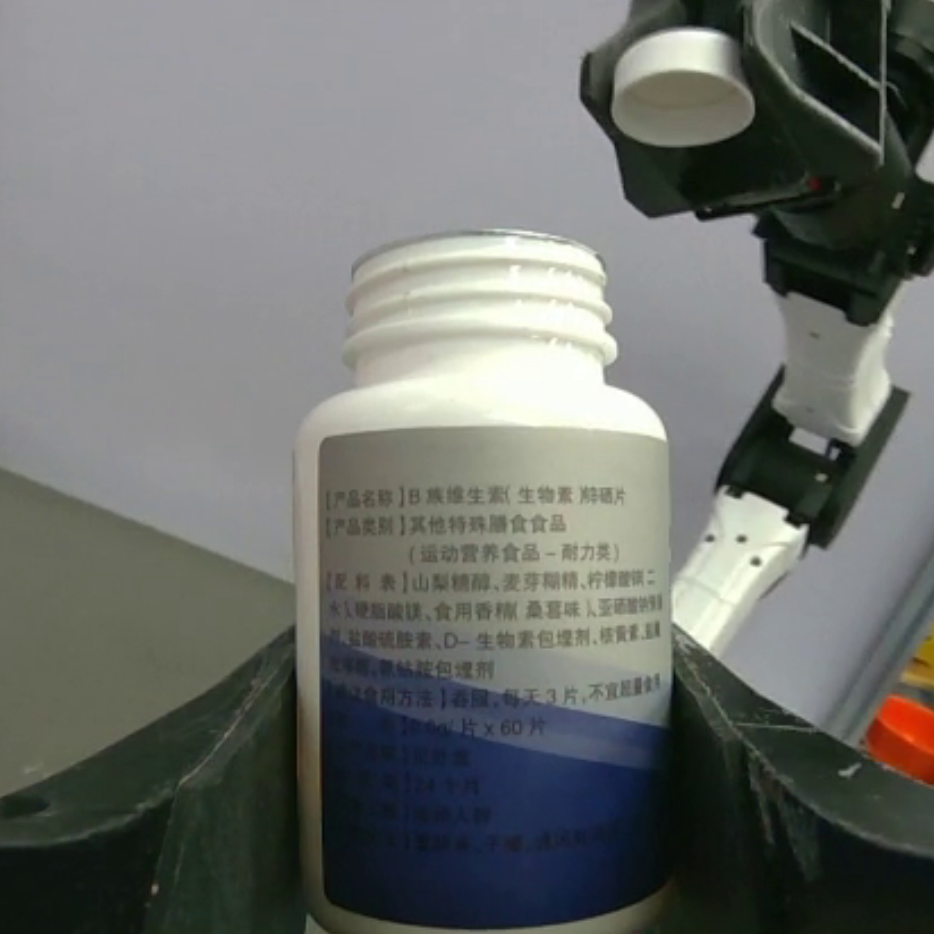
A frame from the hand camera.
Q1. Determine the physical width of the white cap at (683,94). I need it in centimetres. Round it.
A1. Roughly 3 cm.

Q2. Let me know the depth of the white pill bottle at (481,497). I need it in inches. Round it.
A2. It's about 4 in away.

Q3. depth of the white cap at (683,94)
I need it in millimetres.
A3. Its depth is about 231 mm.

